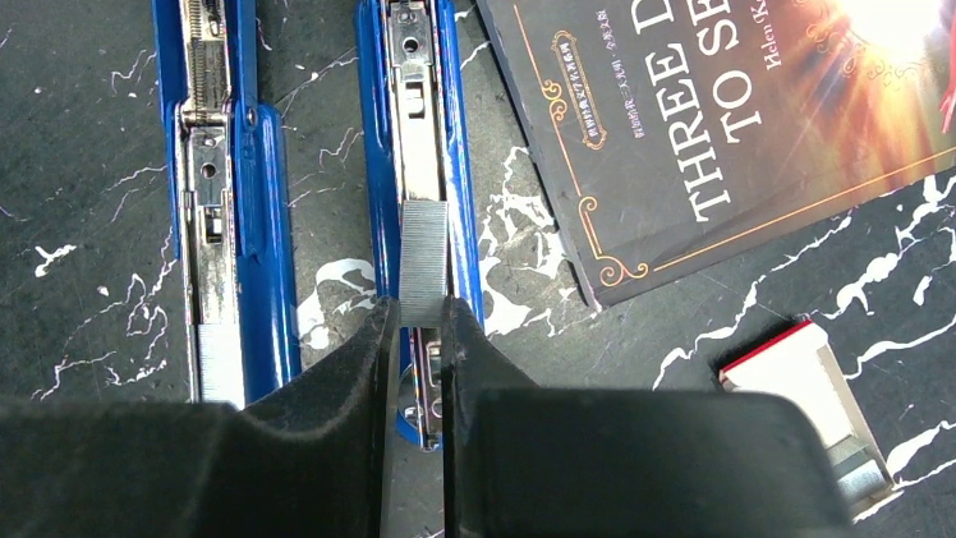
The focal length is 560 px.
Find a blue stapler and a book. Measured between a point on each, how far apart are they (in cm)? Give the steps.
Blue stapler: at (221, 128), depth ≈ 15.8 cm
Book: at (745, 68), depth ≈ 18.3 cm
Difference across the image ≈ 16.6 cm
Depth difference = 18.3 - 15.8 = 2.5 cm
Total distance = sqrt(difference across the image^2 + depth difference^2) = sqrt(16.6^2 + 2.5^2) = 16.8 cm
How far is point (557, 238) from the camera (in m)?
0.20
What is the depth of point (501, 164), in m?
0.19
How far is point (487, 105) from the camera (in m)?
0.19
